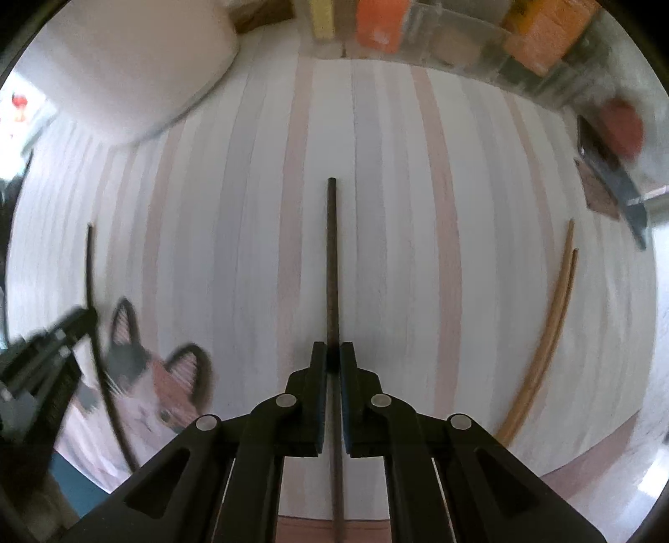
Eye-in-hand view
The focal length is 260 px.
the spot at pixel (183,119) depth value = 6.5 inches
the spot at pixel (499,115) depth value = 6.5 inches
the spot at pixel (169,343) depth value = 6.6 inches
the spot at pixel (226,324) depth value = 6.6 inches
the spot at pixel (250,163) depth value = 6.6 inches
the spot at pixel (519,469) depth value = 1.6 inches
